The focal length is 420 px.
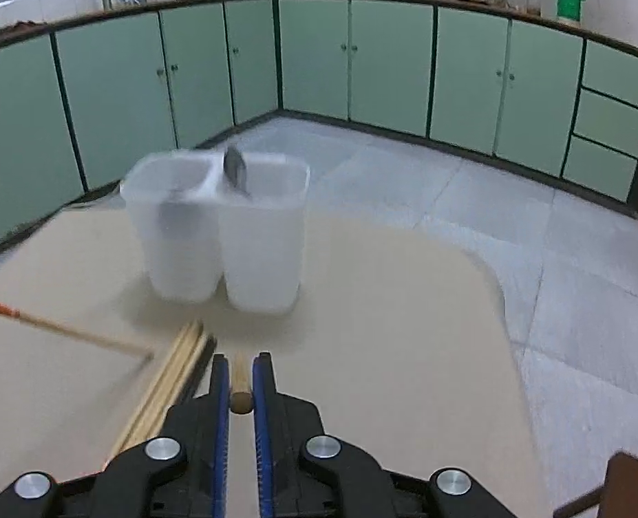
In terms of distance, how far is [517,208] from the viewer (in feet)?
5.43

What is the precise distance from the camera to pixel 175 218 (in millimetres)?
309

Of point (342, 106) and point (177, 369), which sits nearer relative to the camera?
point (177, 369)

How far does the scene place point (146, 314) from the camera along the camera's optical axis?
36.4 centimetres

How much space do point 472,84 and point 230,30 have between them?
4.063ft

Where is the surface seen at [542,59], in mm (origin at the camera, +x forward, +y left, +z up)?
(1576, -1062, 880)

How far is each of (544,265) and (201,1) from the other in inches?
71.80

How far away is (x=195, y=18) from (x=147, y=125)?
570 mm

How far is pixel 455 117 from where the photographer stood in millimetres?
1982

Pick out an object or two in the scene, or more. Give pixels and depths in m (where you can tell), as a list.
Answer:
- holder [219,236]: 0.326 m
- red-ended chopstick [34,319]

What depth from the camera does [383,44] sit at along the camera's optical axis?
196.4cm

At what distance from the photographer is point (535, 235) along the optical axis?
1.49 meters

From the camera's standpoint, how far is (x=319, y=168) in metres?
1.87

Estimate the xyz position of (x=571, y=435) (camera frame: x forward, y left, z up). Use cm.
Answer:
(80.9, -62.0, -40.4)

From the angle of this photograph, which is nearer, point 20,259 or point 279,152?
point 20,259

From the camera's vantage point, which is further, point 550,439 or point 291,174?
point 550,439

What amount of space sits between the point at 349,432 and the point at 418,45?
204.1 centimetres

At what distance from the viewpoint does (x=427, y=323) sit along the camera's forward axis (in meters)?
0.37
